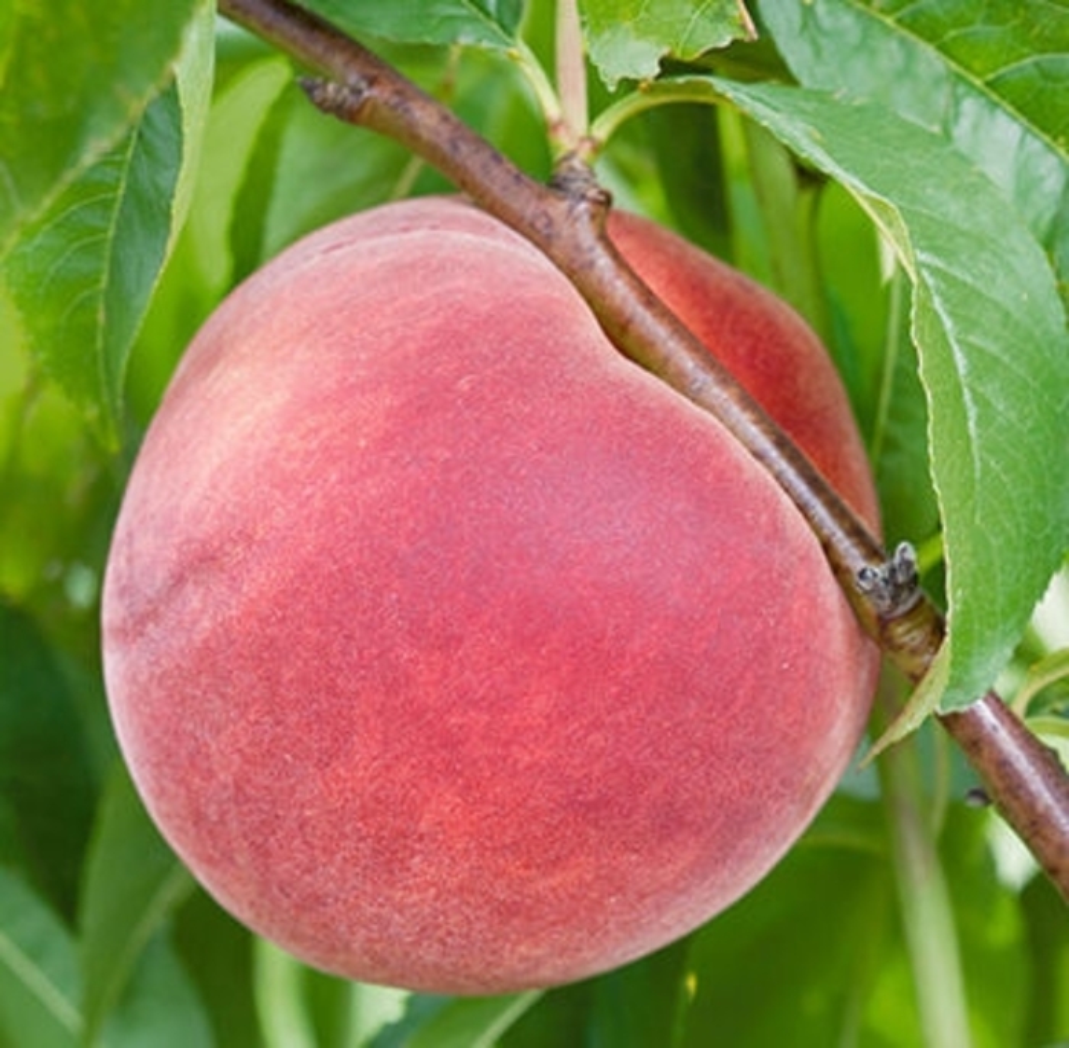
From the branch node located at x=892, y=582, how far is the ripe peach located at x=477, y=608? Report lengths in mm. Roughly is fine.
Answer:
44
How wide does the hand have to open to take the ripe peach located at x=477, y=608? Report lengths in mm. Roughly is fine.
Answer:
75
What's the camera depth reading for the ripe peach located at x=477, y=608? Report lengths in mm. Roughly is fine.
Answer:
287
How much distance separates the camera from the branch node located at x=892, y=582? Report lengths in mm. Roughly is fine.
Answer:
305
